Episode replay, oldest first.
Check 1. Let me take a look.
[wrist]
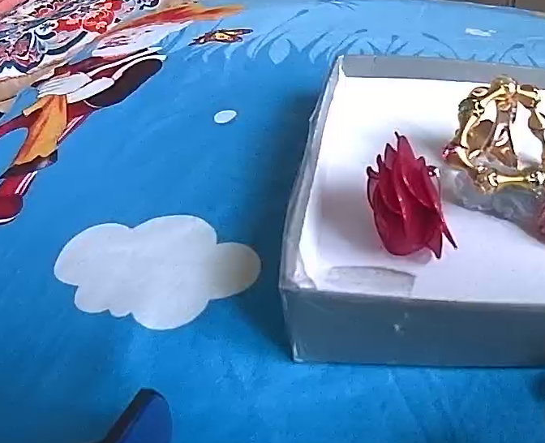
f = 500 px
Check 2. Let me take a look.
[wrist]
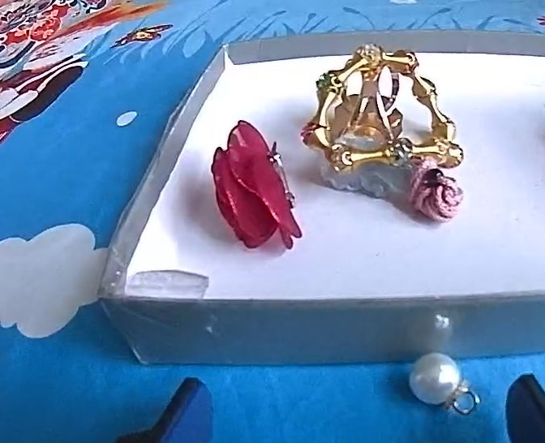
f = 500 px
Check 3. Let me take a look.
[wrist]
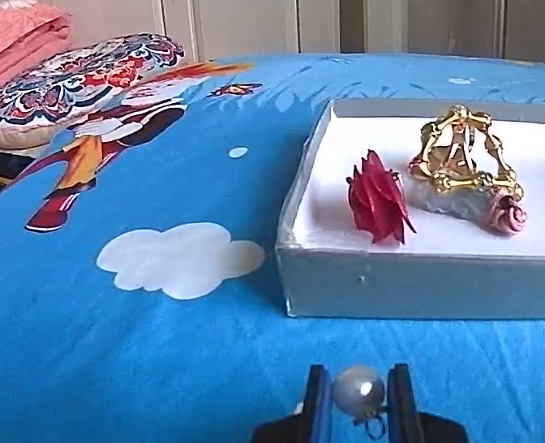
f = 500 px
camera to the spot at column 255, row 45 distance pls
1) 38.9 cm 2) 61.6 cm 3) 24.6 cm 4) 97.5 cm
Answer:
4)
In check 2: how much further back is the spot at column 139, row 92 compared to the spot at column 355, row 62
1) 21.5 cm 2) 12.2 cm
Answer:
2)
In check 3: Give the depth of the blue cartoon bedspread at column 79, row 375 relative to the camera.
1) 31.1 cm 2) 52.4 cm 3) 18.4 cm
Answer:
3)
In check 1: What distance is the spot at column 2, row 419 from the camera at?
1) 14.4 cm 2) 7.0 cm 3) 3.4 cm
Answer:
1)
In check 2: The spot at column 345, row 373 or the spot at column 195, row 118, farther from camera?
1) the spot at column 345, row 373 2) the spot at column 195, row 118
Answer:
2)
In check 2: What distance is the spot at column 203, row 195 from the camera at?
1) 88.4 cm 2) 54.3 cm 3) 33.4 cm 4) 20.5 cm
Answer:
4)
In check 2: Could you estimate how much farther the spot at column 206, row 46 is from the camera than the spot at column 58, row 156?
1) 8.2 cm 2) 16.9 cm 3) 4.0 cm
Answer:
1)
